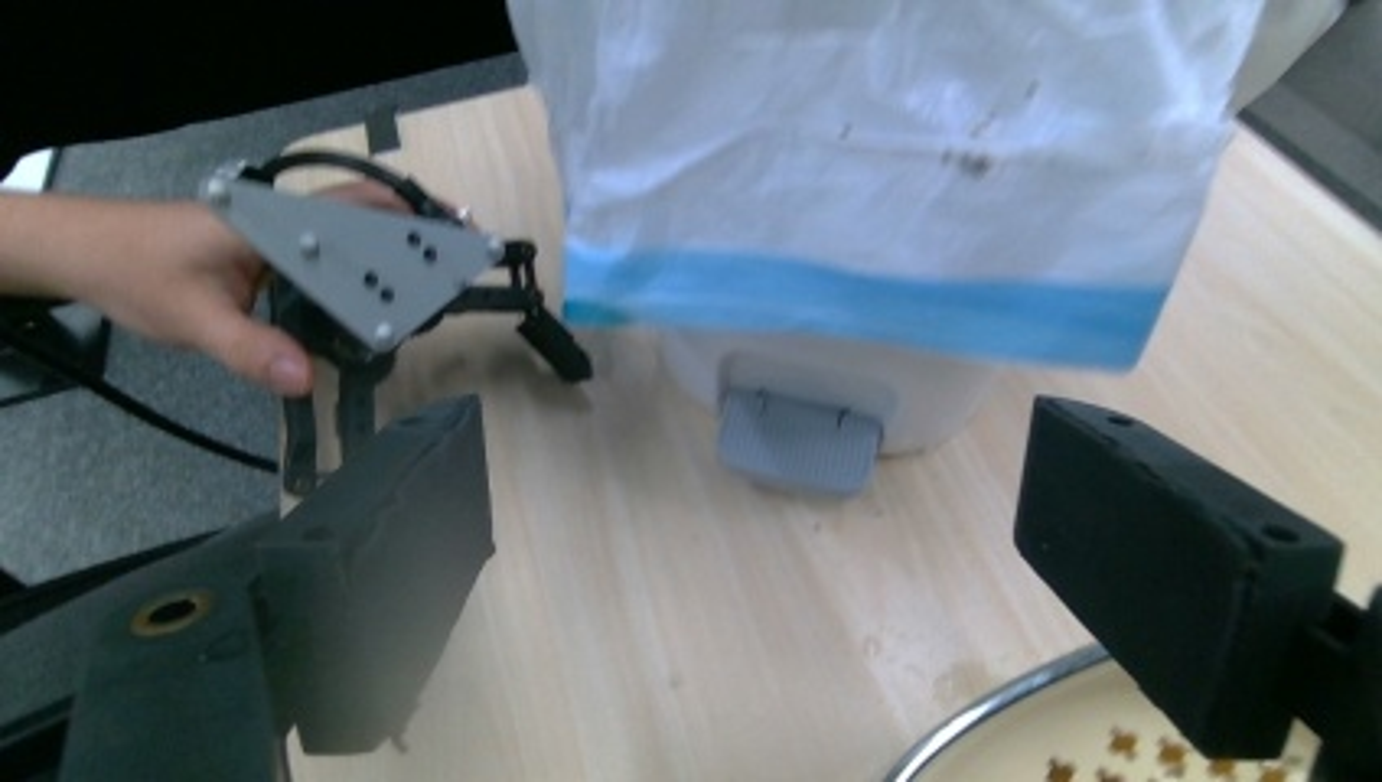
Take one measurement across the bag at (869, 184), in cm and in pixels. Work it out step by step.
Real size: about 14.1 cm
Edge pixels: (565, 184), (1207, 184)
Apparent size = 1207 - 565 = 642 px
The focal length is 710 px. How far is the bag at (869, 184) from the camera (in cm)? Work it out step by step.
Depth = focal length * real size / apparent size = 710 * 14.1 / 642 = 15.6 cm
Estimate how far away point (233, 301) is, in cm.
27.0
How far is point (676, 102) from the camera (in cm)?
16.5
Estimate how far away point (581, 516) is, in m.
0.322
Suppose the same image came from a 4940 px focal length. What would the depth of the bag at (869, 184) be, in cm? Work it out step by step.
Depth = focal length * real size / apparent size = 4940 * 14.1 / 642 = 108.5 cm
